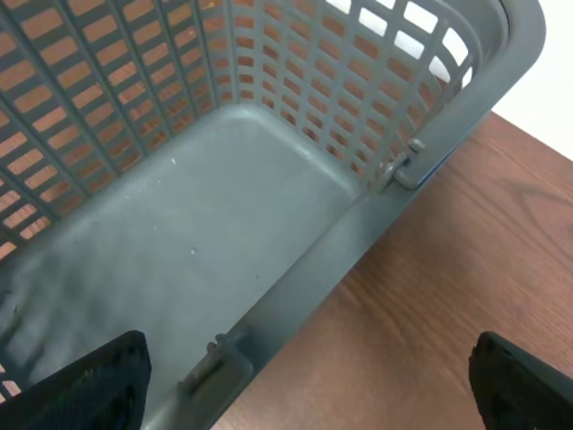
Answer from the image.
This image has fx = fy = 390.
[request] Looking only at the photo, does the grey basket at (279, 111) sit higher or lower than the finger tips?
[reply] Higher
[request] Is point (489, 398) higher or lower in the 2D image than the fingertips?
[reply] Lower
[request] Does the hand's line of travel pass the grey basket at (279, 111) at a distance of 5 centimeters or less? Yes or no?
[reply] Yes
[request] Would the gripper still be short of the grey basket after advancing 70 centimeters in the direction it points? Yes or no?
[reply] No
